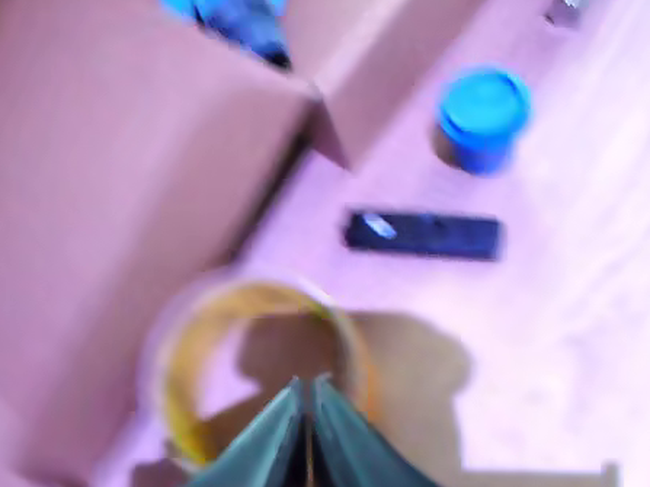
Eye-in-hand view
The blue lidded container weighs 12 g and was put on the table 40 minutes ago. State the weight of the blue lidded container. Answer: The blue lidded container weighs 12 g.
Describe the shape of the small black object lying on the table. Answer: It is a narrow, elongated rectangle.
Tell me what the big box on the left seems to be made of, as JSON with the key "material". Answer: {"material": "cardboard"}
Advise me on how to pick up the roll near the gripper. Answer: Grip the roll by its rim, with one finger inside the hole and the other outside.
How far from the camera would you say the blue cup located at (483, 118) is (inches)? Roughly is fine. Answer: 11 inches
